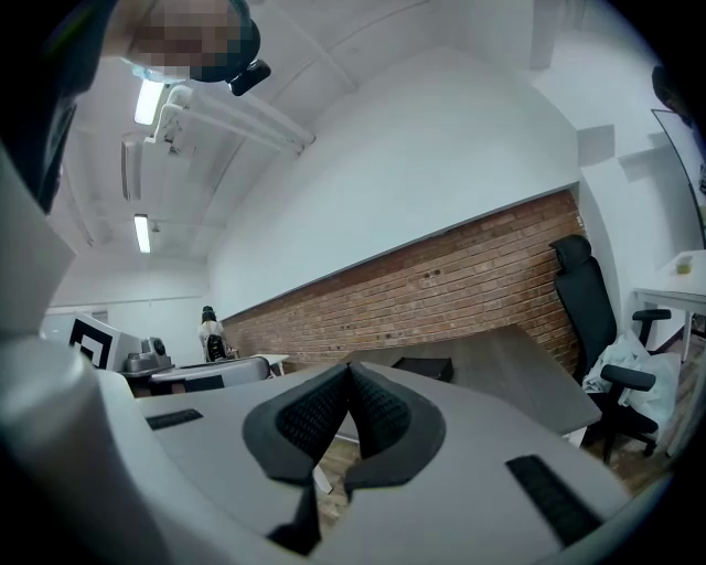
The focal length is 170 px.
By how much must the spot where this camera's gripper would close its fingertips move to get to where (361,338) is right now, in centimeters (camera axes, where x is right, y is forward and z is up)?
(8.0, 115.9, -41.5)

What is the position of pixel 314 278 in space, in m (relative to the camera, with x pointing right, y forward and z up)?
(-0.304, 1.339, 0.003)

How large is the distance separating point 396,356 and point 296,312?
1.127 metres

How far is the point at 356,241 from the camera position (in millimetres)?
1111

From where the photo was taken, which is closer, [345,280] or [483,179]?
[483,179]

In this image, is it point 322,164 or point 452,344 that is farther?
point 322,164

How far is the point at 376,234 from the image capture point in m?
1.028

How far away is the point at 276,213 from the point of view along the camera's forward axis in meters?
1.632

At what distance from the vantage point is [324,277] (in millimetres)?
1307

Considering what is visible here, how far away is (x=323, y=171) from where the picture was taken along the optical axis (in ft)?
4.119

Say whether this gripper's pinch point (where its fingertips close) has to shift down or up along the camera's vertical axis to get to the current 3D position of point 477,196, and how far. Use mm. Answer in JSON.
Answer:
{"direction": "up", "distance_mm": 475}

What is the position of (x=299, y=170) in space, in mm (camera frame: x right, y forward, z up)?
(-519, 1432, 1074)

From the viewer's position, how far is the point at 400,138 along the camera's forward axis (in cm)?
87.9

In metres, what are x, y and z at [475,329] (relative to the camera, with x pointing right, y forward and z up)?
(0.729, 0.822, -0.297)

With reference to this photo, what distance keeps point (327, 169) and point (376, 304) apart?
116.7 centimetres

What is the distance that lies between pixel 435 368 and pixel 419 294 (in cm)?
52.1

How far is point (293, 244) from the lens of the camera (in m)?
1.470

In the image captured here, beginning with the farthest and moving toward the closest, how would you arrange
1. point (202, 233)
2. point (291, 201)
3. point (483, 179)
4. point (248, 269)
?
point (202, 233)
point (248, 269)
point (291, 201)
point (483, 179)

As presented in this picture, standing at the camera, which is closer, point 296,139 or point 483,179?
point 483,179

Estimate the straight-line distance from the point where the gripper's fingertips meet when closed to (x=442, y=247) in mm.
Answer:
1015

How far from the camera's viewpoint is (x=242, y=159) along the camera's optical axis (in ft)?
5.124

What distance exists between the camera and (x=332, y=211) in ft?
3.981

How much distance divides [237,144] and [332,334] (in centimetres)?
233.2

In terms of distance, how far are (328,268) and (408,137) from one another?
3.551 feet

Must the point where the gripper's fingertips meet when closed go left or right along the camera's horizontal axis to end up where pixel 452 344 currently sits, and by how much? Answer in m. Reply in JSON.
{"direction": "right", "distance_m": 0.577}

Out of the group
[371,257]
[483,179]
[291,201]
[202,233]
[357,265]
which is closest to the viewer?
[483,179]

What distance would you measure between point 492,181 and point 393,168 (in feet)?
1.929
